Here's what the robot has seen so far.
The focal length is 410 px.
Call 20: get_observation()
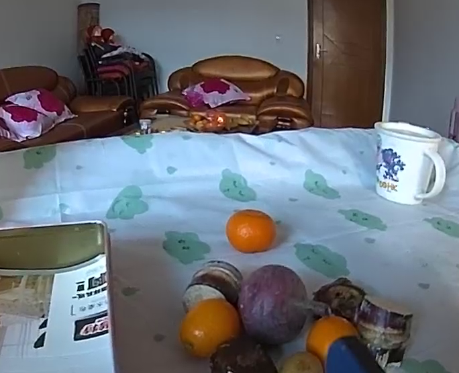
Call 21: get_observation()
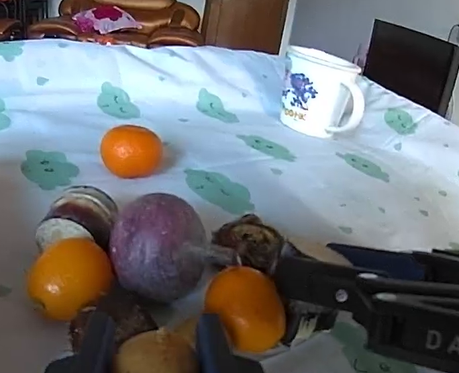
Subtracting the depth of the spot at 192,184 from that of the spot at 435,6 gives one hundred sixty-two centimetres.
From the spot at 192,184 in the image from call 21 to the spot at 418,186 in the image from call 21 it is twenty-eight centimetres.
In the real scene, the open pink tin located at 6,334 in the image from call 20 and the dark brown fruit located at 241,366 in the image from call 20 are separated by seventeen centimetres, point to point.
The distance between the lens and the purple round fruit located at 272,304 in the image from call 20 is twenty-five centimetres.
